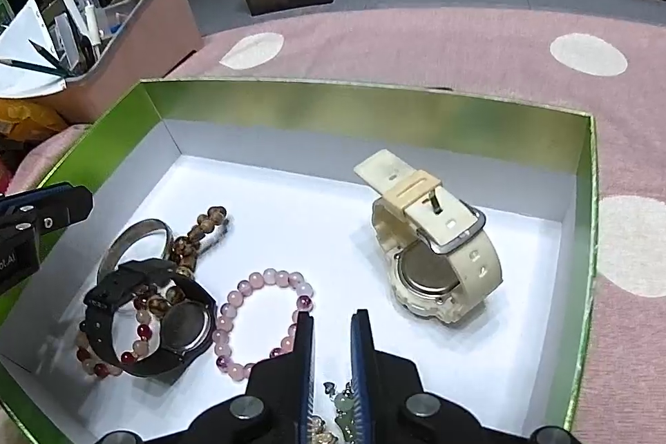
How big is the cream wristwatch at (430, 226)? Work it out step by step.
True size ≈ 6.6 cm
Endpoints: (411, 167), (460, 318)
Size in pixels = √((460 - 411)² + (318 - 167)²) = 159 px
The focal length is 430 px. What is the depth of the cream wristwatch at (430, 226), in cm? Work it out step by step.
Distance = focal length · true size / size in pixels = 430 · 6.6 / 159 = 17.8 cm
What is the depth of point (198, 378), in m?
0.19
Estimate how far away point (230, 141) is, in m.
0.27
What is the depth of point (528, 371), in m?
0.16
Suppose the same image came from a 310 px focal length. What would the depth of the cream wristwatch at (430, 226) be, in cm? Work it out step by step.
Distance = focal length · true size / size in pixels = 310 · 6.6 / 159 = 12.9 cm
